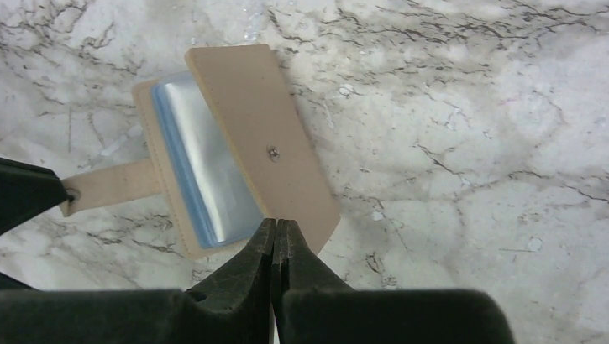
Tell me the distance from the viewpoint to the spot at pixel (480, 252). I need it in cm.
about 20.0 centimetres
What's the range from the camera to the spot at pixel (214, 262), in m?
about 0.241 metres
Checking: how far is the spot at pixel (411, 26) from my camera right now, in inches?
about 7.6 inches
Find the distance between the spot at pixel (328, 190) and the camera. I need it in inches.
about 8.4 inches
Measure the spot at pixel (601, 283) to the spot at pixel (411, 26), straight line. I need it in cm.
about 16.5 centimetres
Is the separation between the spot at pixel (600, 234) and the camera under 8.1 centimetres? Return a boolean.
false
